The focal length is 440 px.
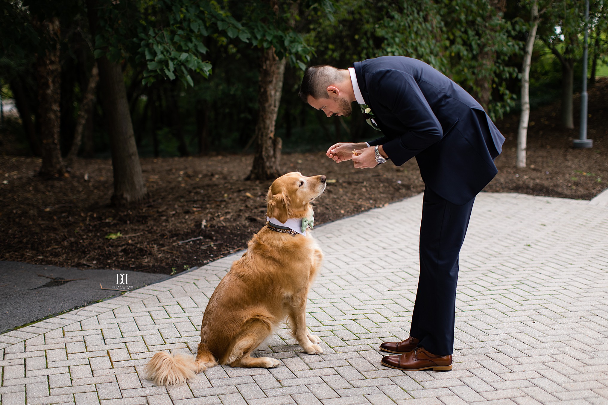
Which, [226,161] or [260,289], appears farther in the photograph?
[226,161]

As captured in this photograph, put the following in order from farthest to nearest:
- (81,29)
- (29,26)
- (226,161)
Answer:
(226,161) → (81,29) → (29,26)

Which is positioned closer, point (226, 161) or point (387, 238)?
point (387, 238)

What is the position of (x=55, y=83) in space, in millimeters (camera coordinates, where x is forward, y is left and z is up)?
(10531, 5944, 2845)

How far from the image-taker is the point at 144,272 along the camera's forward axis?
5.38 m

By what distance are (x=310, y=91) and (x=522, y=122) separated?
10023 millimetres

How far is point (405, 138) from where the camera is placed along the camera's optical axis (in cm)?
276

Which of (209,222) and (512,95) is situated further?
(512,95)

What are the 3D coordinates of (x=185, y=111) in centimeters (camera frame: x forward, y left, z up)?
(2553, 690, 528)

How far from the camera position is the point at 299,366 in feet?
10.8

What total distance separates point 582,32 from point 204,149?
13814 mm

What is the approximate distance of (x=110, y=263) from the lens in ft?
18.6

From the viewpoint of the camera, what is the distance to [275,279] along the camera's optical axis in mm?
3219

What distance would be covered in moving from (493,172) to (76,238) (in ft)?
19.3

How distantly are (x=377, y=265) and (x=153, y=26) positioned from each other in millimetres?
4912

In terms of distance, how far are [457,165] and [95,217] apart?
6.45 metres

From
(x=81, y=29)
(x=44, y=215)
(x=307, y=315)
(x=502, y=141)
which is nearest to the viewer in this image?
(x=502, y=141)

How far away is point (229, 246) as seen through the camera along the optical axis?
20.3 feet

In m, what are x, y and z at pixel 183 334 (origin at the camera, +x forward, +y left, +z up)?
(3.83, 1.05, -1.15)

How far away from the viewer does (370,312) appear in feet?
14.1

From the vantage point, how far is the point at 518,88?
20188mm

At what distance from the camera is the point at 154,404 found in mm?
2793

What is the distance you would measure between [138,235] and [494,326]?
4.89 m
